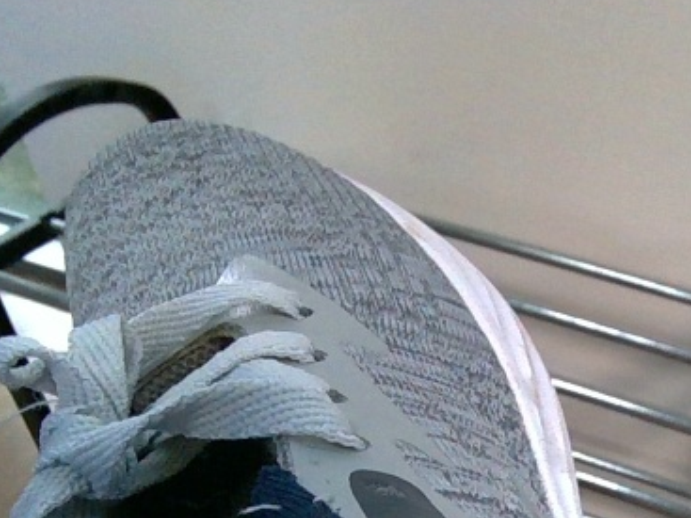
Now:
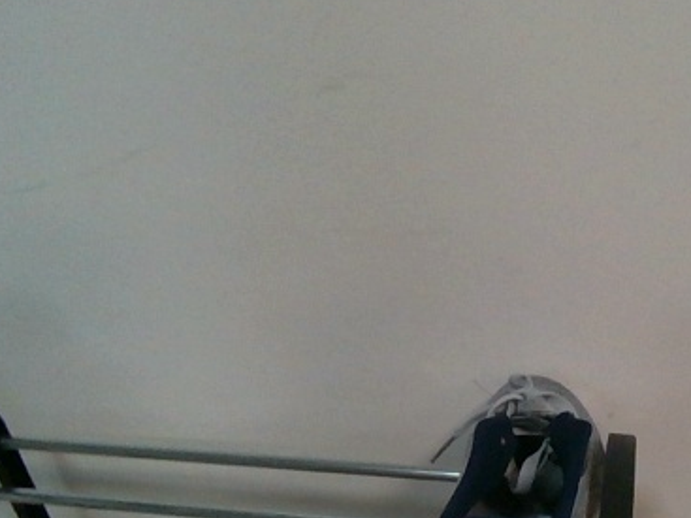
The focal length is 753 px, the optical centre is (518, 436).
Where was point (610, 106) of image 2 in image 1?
out of view
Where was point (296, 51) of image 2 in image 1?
out of view
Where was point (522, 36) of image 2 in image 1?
out of view
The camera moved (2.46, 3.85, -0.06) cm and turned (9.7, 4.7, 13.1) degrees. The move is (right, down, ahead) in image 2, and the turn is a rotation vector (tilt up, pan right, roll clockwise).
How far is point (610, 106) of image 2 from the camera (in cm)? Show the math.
Match in image 1: out of view, so can't triangulate
Depth by eye ≈ 42.7 cm
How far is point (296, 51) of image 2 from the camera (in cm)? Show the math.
Match in image 1: out of view, so can't triangulate
Depth by eye ≈ 43.2 cm
